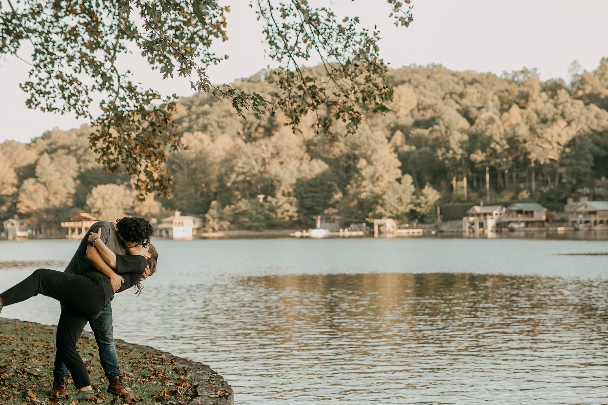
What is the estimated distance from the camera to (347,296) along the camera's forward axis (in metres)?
27.1

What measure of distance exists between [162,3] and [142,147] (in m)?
2.84

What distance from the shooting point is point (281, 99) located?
33.0 feet

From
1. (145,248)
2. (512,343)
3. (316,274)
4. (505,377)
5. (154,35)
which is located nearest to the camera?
(145,248)

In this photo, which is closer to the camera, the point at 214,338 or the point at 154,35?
the point at 154,35

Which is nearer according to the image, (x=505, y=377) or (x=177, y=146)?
(x=177, y=146)

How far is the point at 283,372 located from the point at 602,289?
18649mm

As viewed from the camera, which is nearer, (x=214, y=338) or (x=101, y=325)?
(x=101, y=325)

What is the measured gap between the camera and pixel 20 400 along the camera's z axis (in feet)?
21.9

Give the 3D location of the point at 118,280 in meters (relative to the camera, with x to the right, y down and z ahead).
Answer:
(-1.65, 0.70, 6.46)

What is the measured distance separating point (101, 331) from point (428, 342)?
10560mm

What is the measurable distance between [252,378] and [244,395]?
54.5 inches

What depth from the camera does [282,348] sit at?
51.3ft

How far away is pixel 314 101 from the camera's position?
9.85 m

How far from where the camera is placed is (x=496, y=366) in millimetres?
13185

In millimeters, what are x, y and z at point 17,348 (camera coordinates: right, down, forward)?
(-3937, 2012, 9981)

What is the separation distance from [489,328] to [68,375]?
1310cm

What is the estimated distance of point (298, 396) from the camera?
439 inches

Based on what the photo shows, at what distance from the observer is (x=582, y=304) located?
74.4ft

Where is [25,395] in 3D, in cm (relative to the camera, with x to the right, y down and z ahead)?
(-263, 183, 688)

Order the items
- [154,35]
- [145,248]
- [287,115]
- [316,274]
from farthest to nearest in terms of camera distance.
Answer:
[316,274], [287,115], [154,35], [145,248]

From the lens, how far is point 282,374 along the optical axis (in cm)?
1290

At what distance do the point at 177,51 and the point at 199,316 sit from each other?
14.8 metres
